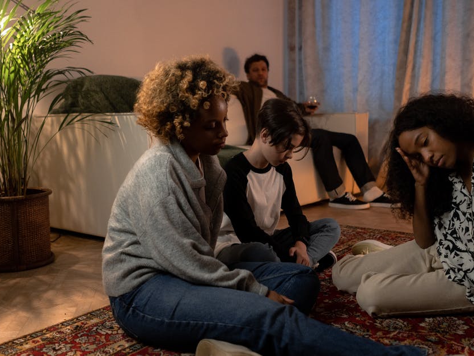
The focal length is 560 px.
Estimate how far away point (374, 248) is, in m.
2.44
